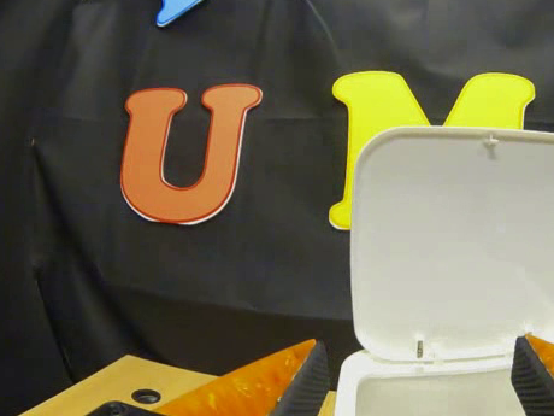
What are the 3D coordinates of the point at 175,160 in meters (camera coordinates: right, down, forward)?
(-0.194, -0.092, 0.696)

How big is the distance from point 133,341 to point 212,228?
360 millimetres

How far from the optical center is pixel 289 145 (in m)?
0.630

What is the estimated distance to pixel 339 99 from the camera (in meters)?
0.607

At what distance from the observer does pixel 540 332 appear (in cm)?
22.6

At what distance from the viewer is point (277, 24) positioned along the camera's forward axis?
65.5 centimetres

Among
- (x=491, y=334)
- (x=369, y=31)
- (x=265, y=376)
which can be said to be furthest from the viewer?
(x=369, y=31)

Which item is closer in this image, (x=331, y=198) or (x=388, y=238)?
(x=388, y=238)

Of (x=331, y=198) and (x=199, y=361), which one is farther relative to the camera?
(x=199, y=361)

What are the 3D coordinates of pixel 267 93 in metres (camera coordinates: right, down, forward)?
(-0.026, -0.222, 0.653)

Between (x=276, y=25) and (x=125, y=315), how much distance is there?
0.697 metres

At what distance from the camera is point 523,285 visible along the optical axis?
0.226m

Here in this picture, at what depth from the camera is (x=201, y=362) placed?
680 mm

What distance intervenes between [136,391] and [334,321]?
398mm

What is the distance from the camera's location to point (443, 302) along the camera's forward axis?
0.802 feet

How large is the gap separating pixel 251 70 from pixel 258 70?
0.048 ft

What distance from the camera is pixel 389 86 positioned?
57.8 centimetres

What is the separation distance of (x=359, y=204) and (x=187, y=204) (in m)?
0.477

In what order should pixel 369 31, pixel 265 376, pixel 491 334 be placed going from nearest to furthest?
pixel 265 376 → pixel 491 334 → pixel 369 31

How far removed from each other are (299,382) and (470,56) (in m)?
0.632

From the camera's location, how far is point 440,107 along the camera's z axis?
0.559 metres

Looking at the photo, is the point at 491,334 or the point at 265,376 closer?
the point at 265,376

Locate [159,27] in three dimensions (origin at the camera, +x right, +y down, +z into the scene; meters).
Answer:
(-0.293, -0.417, 0.732)
